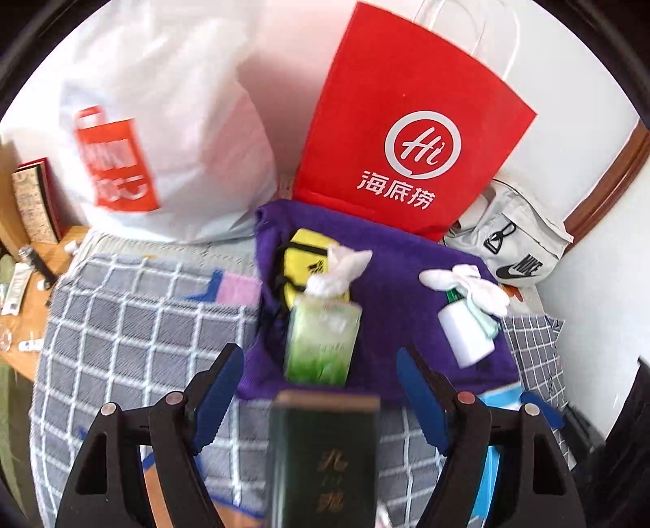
Of the blanket located at (134, 325) and the paper bag located at (386, 81), the shallower in depth is the paper bag.
Of the tissue pack located at (321, 345) and the towel located at (406, 264), the one in front from the camera's view is the tissue pack.
With pixel (181, 325) set to zero depth, pixel (241, 223) sits at 0.039 metres.
Between pixel (310, 323) and pixel (136, 122), the one that comes first in depth is pixel (136, 122).
The range from the camera to pixel (239, 406) is 0.187 metres.
From the lens, pixel (289, 455) is about 0.133 metres away.
Pixel (237, 362) appears at a camera distance of 0.104 metres.
The estimated distance from the tissue pack located at (321, 345) to the blanket located at (134, 325) is 0.181 metres.
